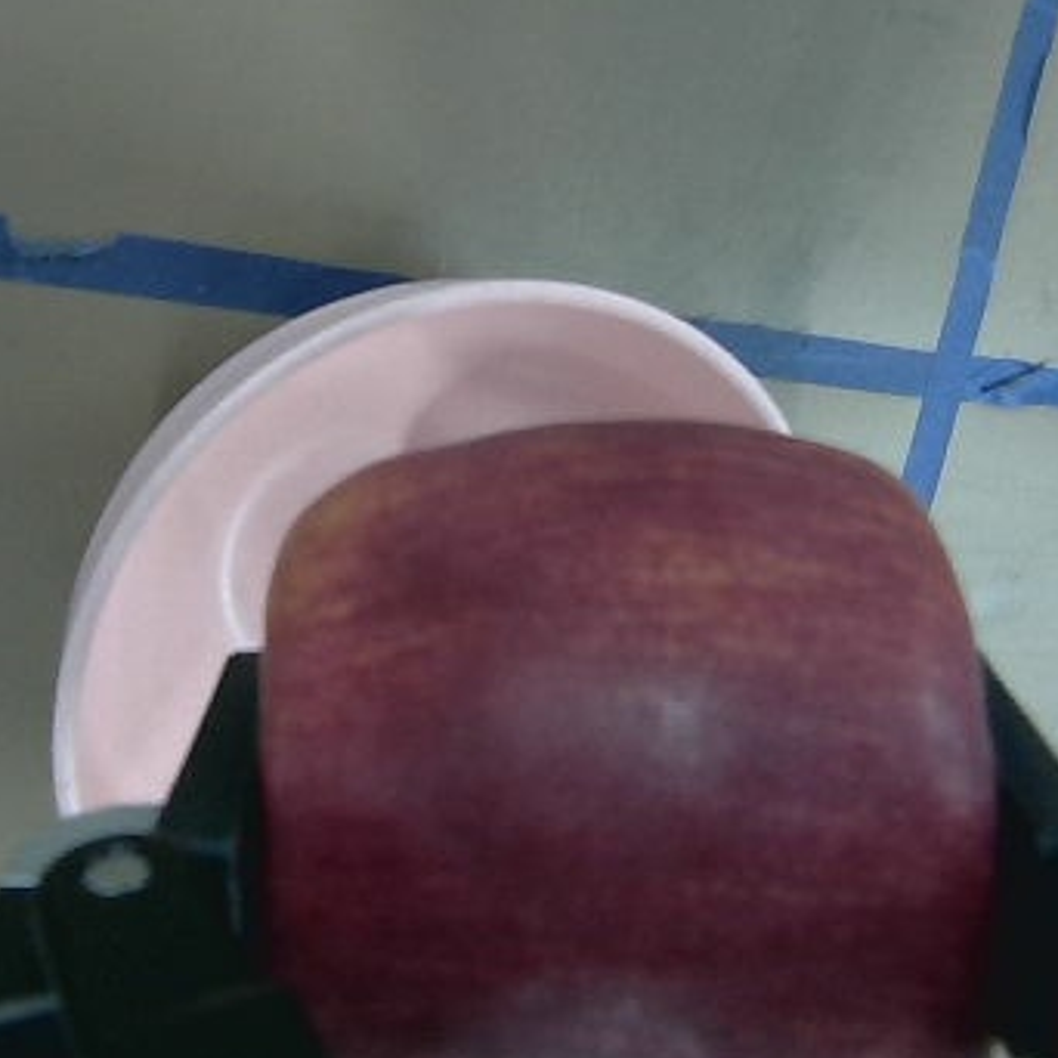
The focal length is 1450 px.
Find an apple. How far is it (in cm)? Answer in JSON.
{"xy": [632, 759], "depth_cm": 11.5}
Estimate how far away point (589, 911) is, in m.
0.114
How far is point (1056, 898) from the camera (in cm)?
11.4
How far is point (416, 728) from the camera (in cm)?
11.7
